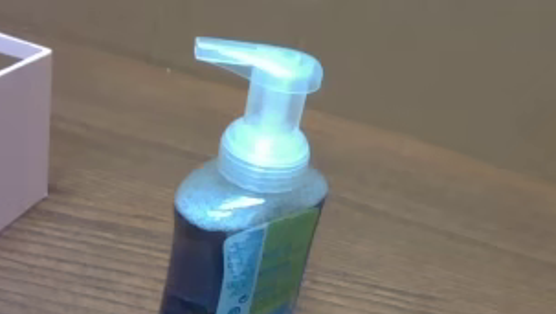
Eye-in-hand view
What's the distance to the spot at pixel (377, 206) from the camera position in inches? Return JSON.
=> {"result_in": 19.3}
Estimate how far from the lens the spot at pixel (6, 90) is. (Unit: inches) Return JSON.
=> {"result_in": 13.5}
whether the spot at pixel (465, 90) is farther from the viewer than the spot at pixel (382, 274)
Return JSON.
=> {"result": true}
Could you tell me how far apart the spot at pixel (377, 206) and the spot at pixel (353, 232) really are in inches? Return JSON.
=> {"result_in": 1.9}
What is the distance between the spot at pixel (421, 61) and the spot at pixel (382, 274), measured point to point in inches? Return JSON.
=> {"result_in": 10.1}
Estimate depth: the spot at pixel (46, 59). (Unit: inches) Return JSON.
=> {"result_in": 14.6}
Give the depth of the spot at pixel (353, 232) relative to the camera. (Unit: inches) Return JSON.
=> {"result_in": 17.7}
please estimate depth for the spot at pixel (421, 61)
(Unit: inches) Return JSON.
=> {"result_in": 23.0}
